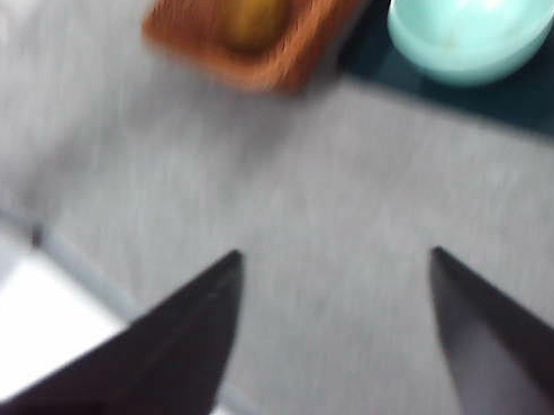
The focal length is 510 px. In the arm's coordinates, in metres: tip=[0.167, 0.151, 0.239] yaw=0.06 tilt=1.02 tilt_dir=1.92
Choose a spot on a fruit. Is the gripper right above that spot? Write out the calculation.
Fruit: at (255, 9)
Going straight down, the gripper lands at: (492, 394)
Offset right in the picture ≈ -0.148 m
Offset up in the picture ≈ 0.312 m
Picture right, in the arm's axes = (cos(yaw), sin(yaw)) = (cos(0.06), sin(0.06)) = (0.998, 0.060)
Picture up, in the arm's axes = (-sin(yaw), cos(yaw)) = (-0.060, 0.998)
Move = offset right × picture right + offset up × picture up = -0.148 × (0.998, 0.060) + 0.312 × (-0.060, 0.998) = (-0.166, 0.302) m
Target = tip + move = (0.167, 0.151) + (-0.166, 0.302) = (0.001, 0.453) m
Length of the move = √((-0.166)² + 0.302²) = 0.345 m
Lined up (within 0.02 m)? 0.345 ≥ 0.02, so no
